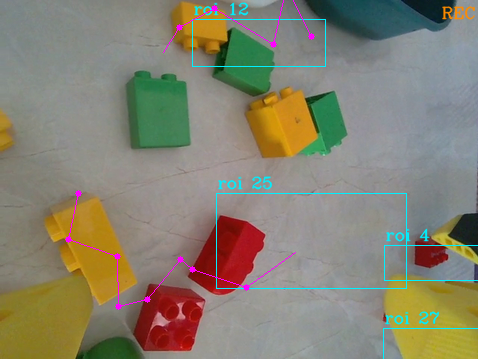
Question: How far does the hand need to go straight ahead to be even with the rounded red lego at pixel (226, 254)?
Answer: 2.9 inches

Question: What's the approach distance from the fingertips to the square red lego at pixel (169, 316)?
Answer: 1.9 inches

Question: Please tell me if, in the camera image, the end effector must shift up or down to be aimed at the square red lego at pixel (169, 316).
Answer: down

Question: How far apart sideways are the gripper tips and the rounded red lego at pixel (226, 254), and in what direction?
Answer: left 0.2 inches

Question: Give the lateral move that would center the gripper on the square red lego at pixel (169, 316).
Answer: left 1.5 inches

